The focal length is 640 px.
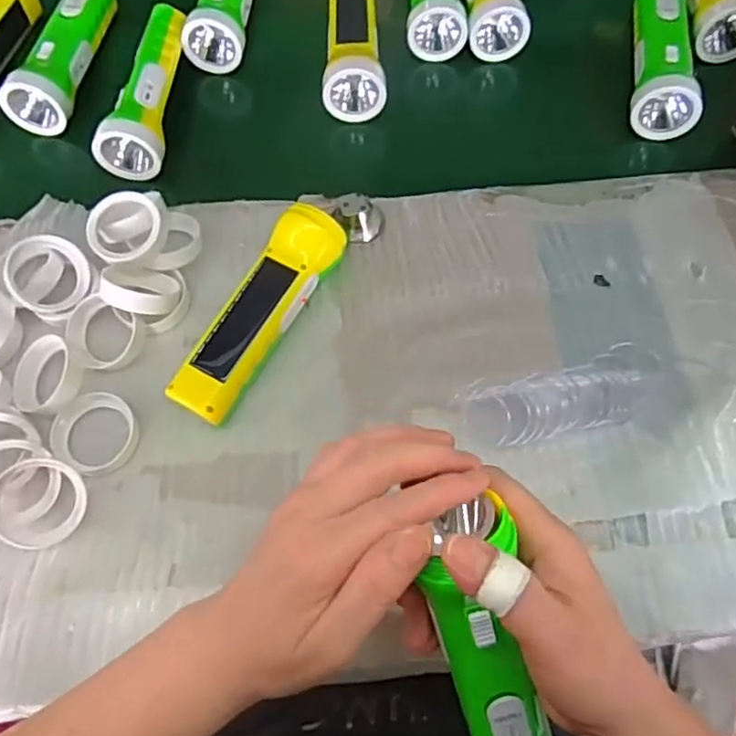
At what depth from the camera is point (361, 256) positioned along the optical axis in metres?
0.47

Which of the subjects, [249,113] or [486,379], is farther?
[249,113]

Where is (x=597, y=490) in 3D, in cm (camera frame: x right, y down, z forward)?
(14.7, 7.8, 41.0)

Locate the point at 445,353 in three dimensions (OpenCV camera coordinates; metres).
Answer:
(0.054, -0.010, 0.445)

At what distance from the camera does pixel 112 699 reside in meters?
0.29

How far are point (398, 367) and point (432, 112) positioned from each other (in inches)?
11.10

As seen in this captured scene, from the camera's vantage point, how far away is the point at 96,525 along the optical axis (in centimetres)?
39.7

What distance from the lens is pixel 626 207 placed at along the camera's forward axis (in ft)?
1.58

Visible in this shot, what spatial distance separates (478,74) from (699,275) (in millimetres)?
268

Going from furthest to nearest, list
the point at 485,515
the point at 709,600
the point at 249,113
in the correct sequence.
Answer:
the point at 249,113 → the point at 709,600 → the point at 485,515

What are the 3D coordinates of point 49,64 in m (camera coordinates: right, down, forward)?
(-0.252, -0.240, 0.496)

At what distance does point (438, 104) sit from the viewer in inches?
23.00

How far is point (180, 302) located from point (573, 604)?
31.6 centimetres

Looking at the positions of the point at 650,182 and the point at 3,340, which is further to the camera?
the point at 650,182

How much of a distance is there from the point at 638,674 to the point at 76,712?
0.25 m

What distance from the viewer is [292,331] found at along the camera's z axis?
1.474 feet

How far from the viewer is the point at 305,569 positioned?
266 mm

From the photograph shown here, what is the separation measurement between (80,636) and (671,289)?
44.6 centimetres

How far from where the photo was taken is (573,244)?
1.553 feet

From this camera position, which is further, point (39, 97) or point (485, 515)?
point (39, 97)

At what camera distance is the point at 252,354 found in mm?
418

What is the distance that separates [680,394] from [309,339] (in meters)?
0.26

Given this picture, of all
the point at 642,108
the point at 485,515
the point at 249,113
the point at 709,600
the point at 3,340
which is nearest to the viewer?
the point at 485,515
